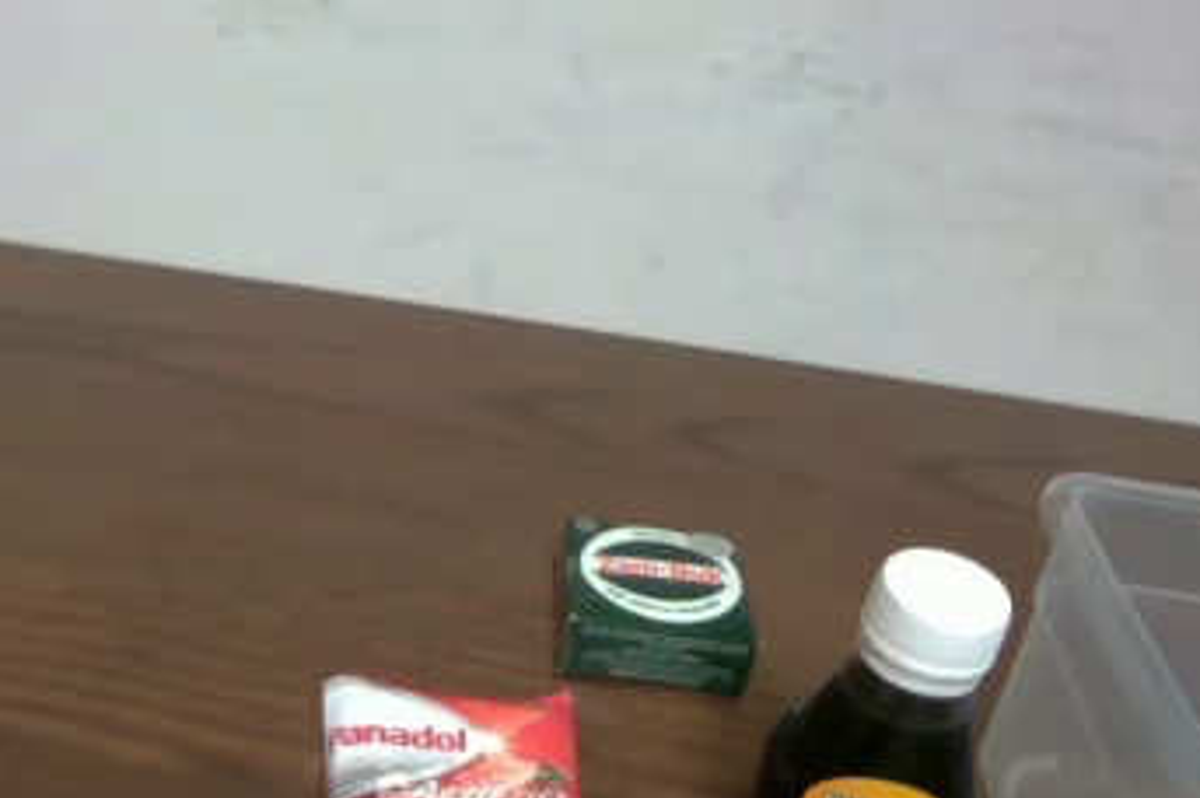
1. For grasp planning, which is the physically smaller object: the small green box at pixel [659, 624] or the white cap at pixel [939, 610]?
the white cap
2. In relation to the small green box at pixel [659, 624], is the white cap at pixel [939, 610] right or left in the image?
right
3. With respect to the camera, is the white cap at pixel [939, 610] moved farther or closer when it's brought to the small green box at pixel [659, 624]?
farther
